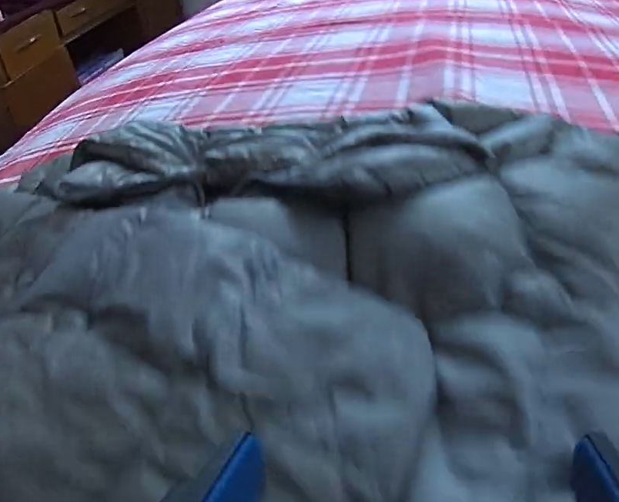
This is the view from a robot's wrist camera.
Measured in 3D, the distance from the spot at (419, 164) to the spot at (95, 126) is 40.9 cm.
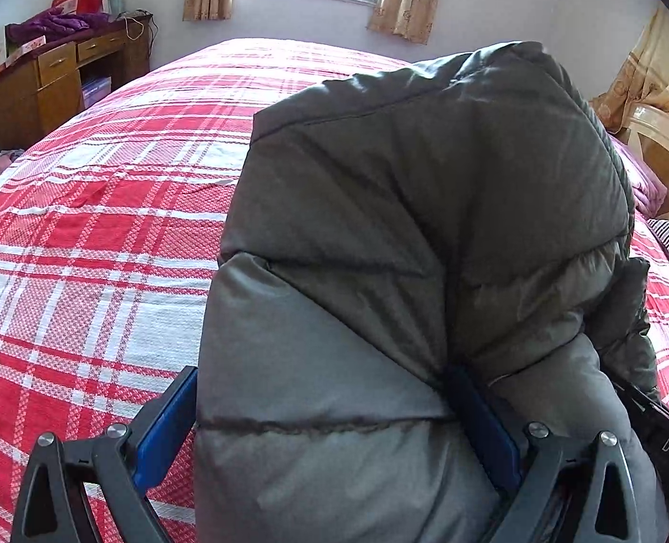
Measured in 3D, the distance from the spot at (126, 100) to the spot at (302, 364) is 48.4 cm.
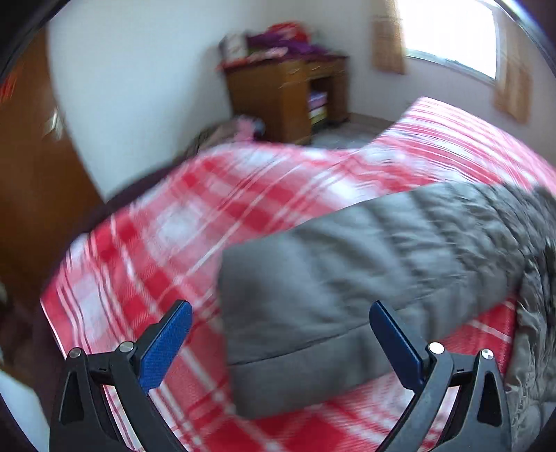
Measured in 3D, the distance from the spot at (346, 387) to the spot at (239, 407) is 6.6 cm.
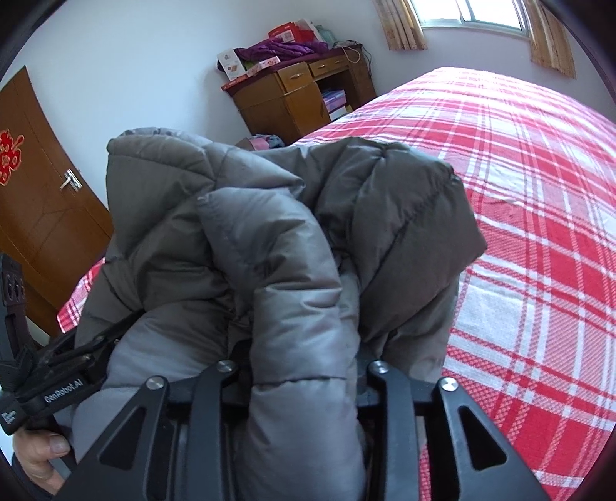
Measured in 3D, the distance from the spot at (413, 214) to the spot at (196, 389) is 11.2 cm.
